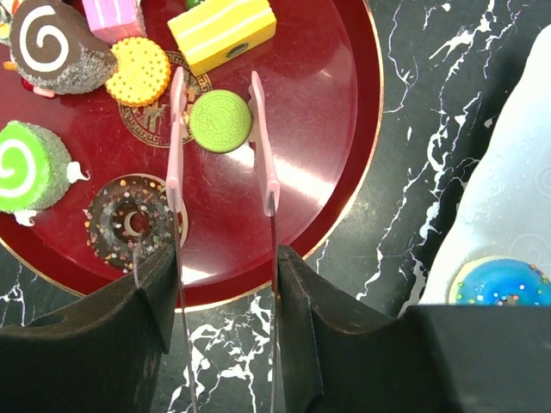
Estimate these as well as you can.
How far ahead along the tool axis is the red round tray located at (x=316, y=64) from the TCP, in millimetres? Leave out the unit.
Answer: 172
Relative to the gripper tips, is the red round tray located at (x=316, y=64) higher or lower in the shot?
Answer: Higher.
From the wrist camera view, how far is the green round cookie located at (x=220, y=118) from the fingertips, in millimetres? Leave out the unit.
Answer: 142
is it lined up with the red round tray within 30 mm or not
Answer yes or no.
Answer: No.
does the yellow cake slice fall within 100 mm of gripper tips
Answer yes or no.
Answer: No.
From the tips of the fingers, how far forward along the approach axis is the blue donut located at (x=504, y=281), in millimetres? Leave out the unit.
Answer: 38
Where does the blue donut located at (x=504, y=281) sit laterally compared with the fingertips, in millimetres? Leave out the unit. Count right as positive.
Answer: 183
